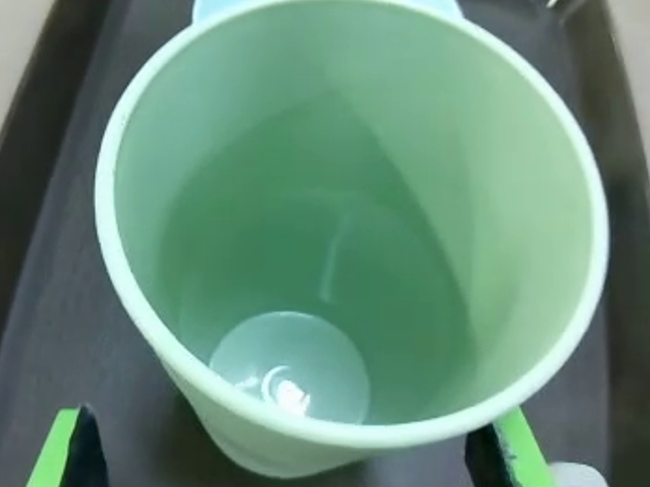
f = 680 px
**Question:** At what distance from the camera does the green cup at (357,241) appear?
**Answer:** 19.7 cm.

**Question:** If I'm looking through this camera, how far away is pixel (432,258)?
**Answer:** 17.2 cm.

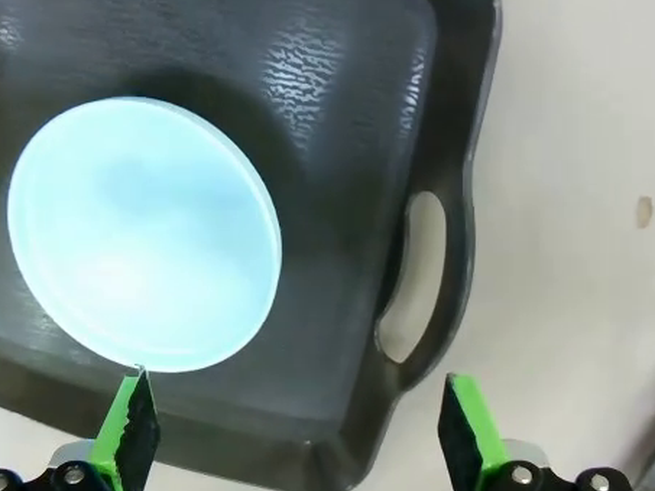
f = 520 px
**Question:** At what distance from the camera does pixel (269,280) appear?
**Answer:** 18.7 cm.

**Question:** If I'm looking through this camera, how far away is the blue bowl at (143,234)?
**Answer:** 19.2 cm.

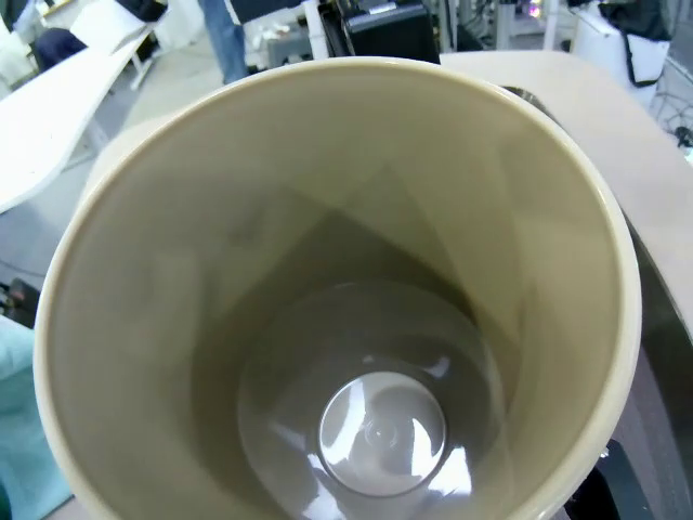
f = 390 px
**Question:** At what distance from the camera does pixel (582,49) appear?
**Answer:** 148.0 cm.

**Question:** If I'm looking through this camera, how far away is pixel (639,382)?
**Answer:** 17.1 cm.

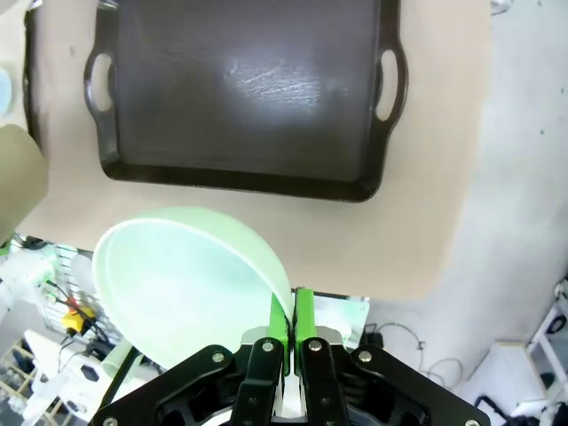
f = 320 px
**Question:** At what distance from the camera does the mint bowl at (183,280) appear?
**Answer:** 17.5 cm.

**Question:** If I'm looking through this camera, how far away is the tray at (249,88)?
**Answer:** 37.0 cm.

